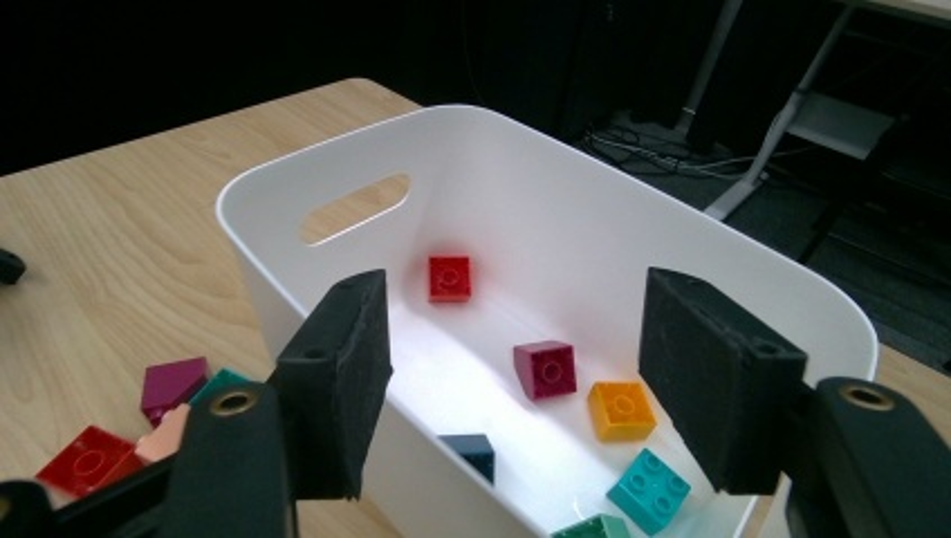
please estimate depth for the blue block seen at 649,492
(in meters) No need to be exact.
Close to 0.27 meters.
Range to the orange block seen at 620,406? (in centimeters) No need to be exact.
The orange block seen at 620,406 sits about 30 centimeters away.
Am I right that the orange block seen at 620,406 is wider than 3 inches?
No.
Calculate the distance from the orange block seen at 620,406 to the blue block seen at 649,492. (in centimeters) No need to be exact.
About 5 centimeters.
